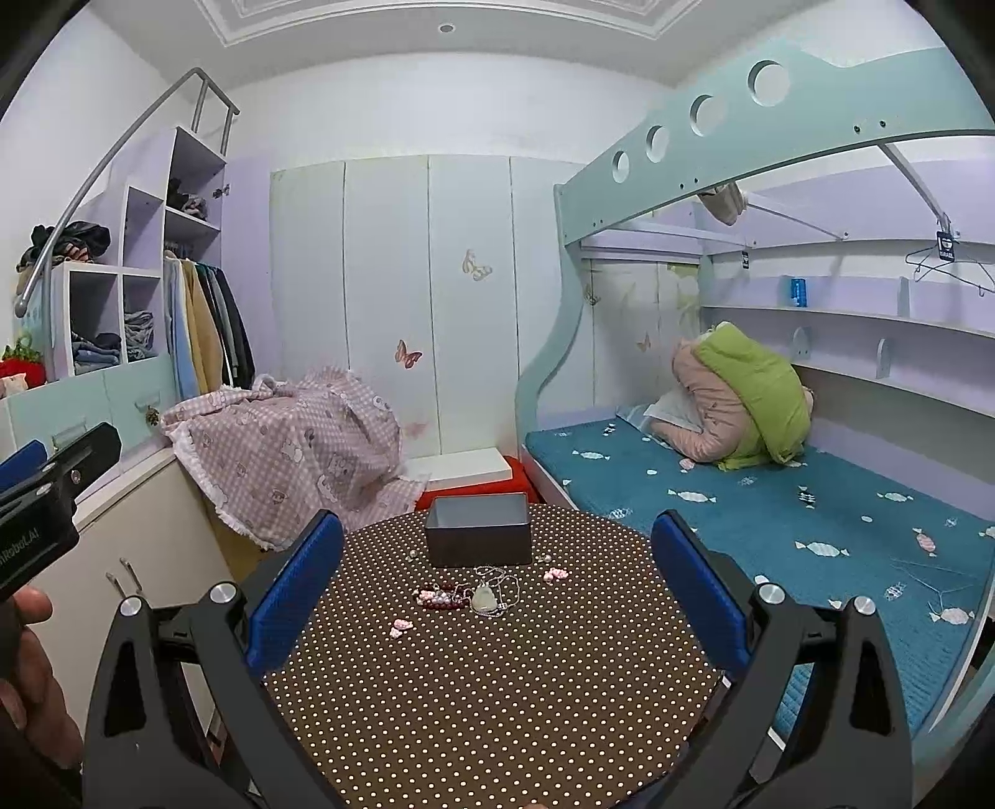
* **the teal bunk bed at (716, 511) or the dark grey box at (477, 537) in front:** dark grey box
* **the dark grey box at (477, 537) real width (centimeters):** 14
* **more distant: the pink checked cloth at (293, 448) or the pale pendant at (485, 598):** pink checked cloth
* **the dark grey box at (477, 537) / the round table at (498, 685) distance (centimeters):** 21
